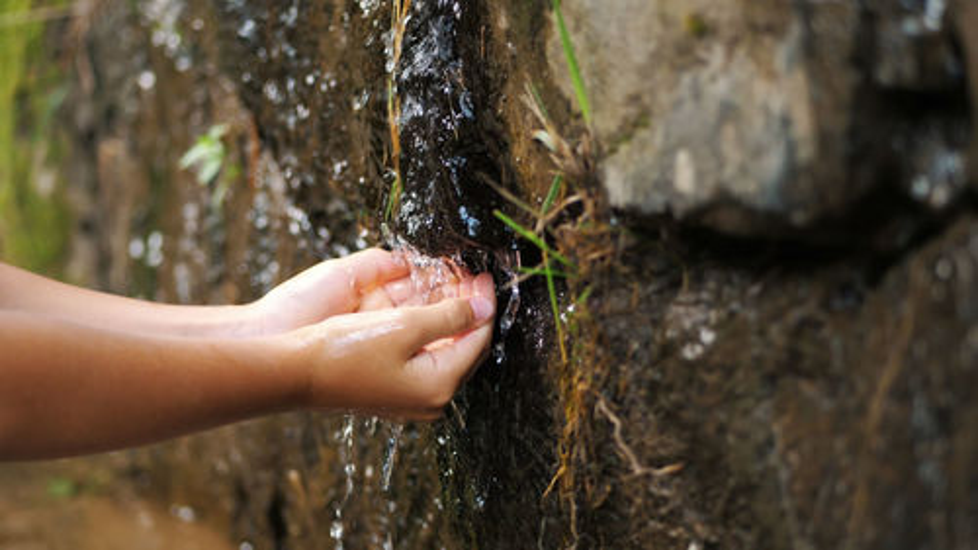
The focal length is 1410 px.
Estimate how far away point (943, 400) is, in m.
0.717
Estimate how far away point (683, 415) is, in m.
0.839
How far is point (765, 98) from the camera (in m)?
0.739
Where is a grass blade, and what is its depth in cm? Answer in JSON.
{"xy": [533, 237], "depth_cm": 89.6}
